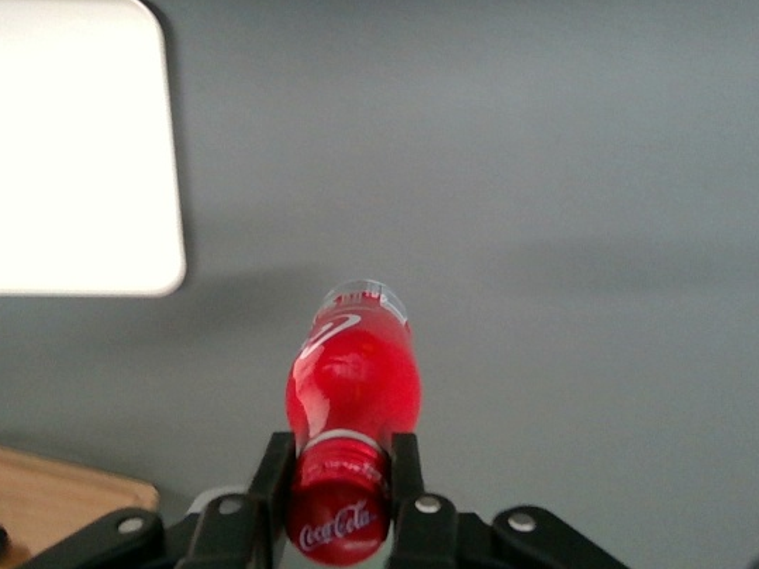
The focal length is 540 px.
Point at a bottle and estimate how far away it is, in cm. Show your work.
Position in the image: (352, 395)
Edges: (289, 423), (414, 423)
Size in pixels = 414 - 289 = 125 px
Physical size ≈ 4.0 cm
Depth = focal length * physical size / size in pixels = 540 * 4.0 / 125 = 17.3 cm
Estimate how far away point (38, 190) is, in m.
0.481
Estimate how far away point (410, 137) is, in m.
0.483
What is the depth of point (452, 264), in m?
0.524
